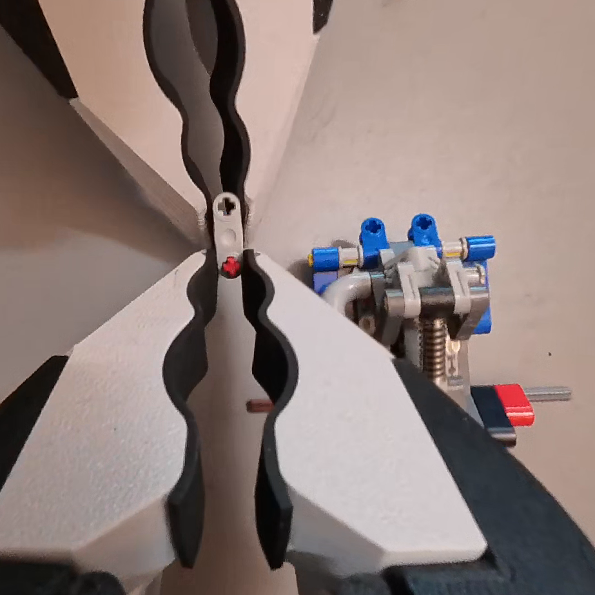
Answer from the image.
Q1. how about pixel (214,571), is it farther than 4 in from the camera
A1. Yes.

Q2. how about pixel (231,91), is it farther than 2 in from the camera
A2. Yes.

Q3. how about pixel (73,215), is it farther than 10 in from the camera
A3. No.

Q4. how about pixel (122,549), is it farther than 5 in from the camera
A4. No.

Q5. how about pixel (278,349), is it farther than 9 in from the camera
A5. No.

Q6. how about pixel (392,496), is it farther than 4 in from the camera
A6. No.

